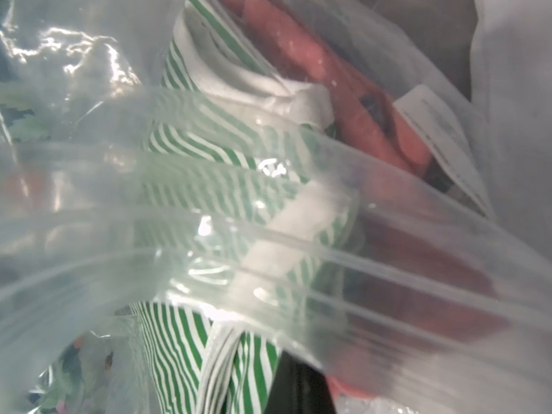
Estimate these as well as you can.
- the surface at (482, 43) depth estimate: 11.1 centimeters
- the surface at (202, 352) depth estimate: 15.1 centimeters
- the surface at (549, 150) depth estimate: 9.4 centimeters
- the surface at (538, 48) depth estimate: 9.3 centimeters
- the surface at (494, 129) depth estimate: 10.8 centimeters
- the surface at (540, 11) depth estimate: 9.1 centimeters
